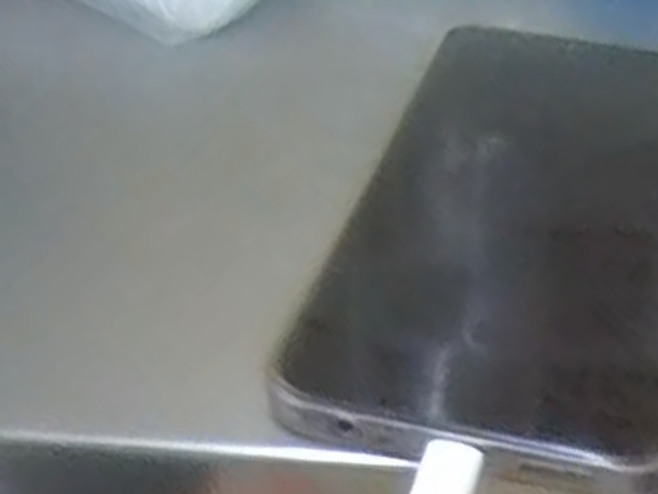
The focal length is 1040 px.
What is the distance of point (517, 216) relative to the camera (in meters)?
0.28

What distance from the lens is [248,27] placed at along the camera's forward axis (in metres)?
0.37

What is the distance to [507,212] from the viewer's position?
0.916ft

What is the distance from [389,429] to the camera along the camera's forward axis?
19.6 cm

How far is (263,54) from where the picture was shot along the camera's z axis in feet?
1.27

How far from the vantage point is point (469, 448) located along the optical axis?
18.8 centimetres

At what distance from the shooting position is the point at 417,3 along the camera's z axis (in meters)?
0.40
